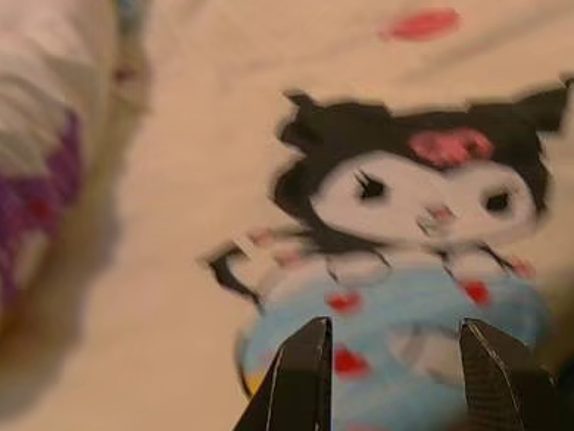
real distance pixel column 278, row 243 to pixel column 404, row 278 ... 66 millimetres.
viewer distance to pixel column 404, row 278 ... 253 millimetres.
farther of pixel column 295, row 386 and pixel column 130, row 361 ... Pixel column 130, row 361.
